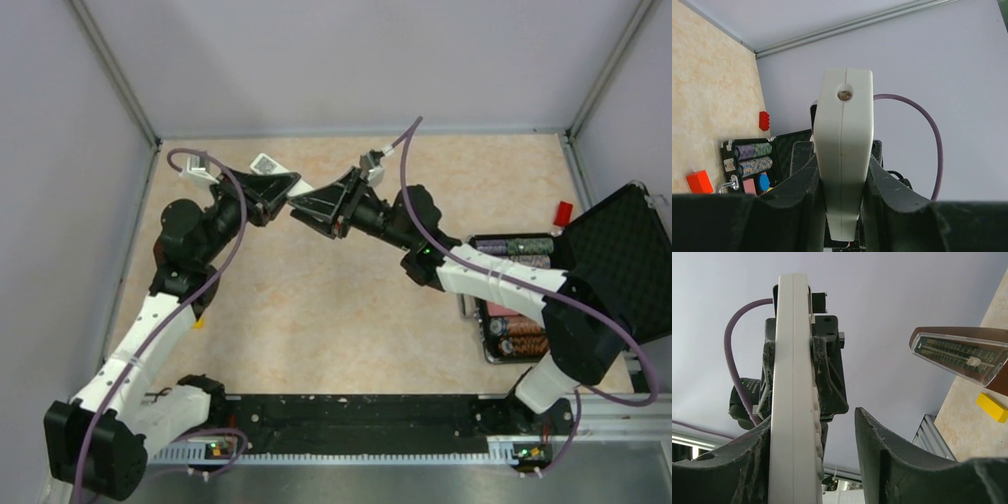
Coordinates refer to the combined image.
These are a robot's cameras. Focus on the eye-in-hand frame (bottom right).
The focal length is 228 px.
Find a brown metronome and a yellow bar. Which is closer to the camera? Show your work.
Brown metronome: at (973, 360), depth ≈ 36.5 cm
Yellow bar: at (993, 407), depth ≈ 42.3 cm
Depths: 36.5 < 42.3
Closer to the camera: brown metronome
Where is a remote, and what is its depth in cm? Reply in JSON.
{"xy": [793, 383], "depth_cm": 11.1}
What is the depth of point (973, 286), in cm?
54.9
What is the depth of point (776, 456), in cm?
9.5
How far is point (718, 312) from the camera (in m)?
0.62
